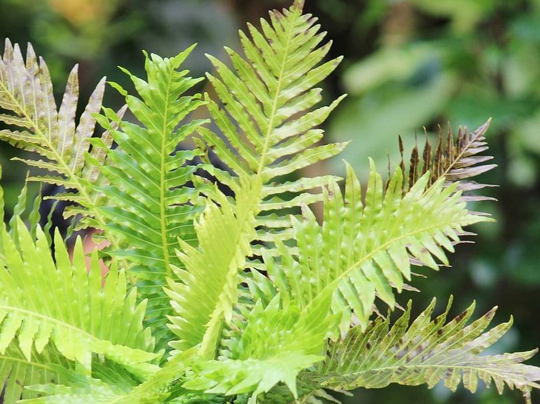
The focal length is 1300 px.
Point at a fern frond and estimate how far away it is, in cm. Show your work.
Pixel: (152, 181)
Endpoints: (159, 57), (159, 343)
Size in the image = 343 - 57 = 286 px
Physical size: about 15.3 cm
Depth = focal length * physical size / size in the image = 1300 * 15.3 / 286 = 69.5 cm
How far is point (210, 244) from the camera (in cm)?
65.7
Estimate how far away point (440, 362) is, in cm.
66.1
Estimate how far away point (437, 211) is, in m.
0.65
